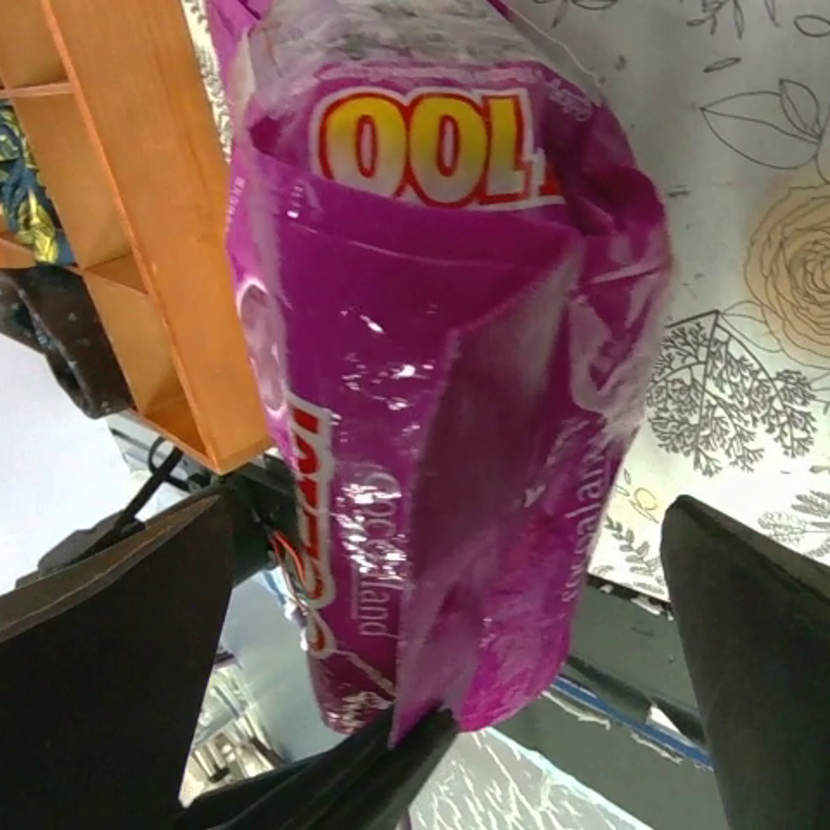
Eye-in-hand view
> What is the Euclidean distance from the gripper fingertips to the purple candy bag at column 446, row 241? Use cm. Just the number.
6.7
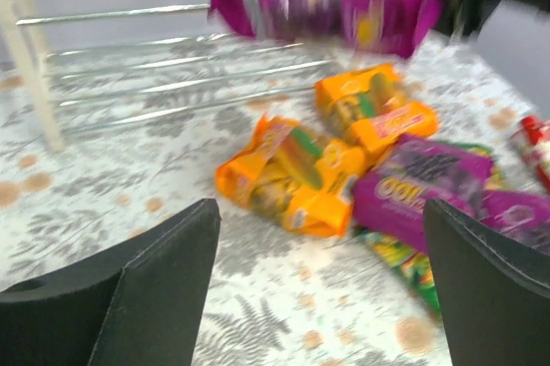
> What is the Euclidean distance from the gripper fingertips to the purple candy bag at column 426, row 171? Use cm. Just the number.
39.1
